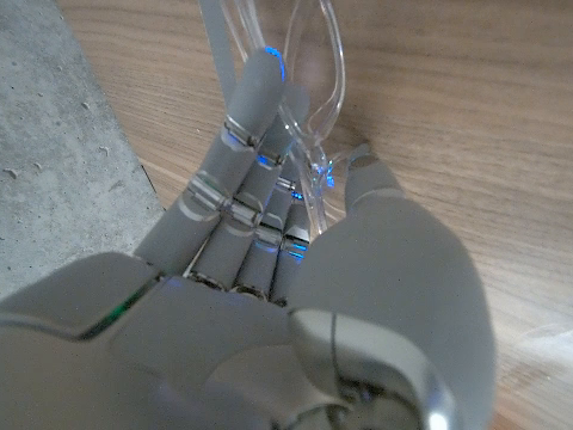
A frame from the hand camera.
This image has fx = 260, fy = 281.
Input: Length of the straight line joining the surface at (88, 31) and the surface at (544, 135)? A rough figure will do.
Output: about 33 cm
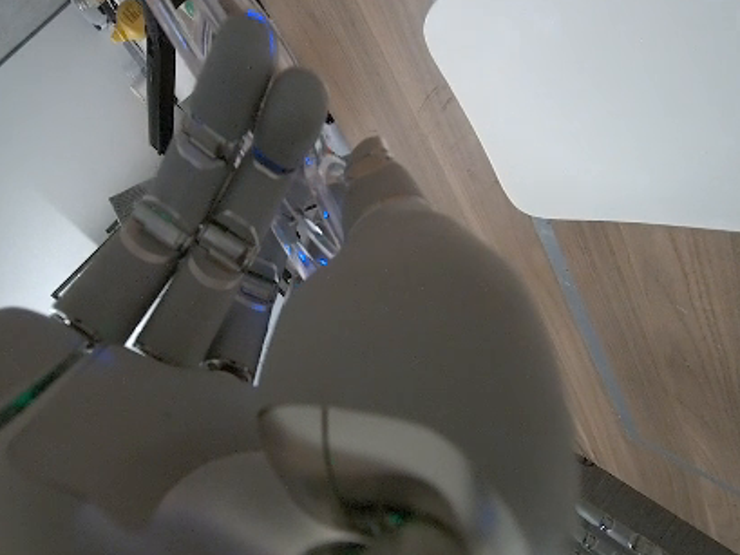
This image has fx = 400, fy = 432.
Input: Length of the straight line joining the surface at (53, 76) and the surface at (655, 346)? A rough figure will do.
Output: about 228 cm
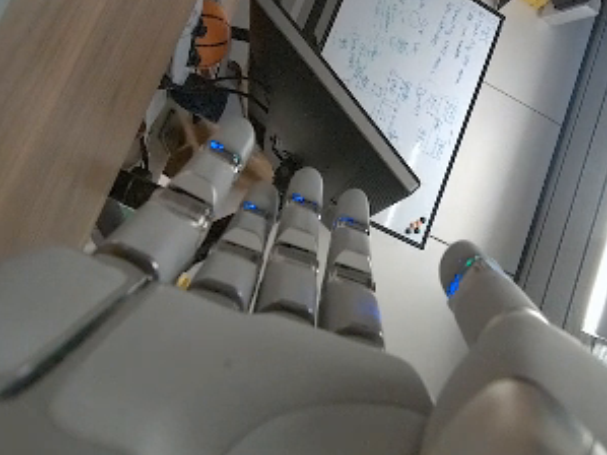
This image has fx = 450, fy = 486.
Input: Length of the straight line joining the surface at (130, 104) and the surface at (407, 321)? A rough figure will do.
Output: about 208 cm
